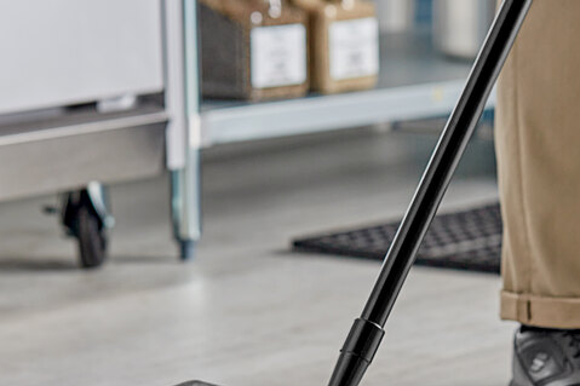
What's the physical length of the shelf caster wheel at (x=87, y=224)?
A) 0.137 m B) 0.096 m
A
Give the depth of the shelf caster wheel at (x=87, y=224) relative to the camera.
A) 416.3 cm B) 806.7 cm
A
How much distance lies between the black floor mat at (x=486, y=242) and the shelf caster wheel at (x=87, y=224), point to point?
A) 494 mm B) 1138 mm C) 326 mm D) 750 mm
D
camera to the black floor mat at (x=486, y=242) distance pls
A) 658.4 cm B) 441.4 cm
B
